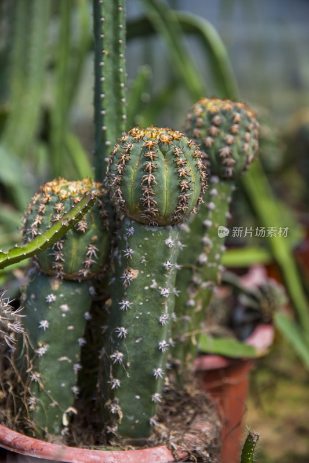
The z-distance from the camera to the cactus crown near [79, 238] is 34.0 centimeters.
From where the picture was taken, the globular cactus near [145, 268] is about 33.2 centimeters away.
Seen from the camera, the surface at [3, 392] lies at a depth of 36.8 centimeters.
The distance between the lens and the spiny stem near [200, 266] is 39.6 centimeters.
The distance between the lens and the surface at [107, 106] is 37.5 centimeters.
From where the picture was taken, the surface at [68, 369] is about 35.3 centimeters away.
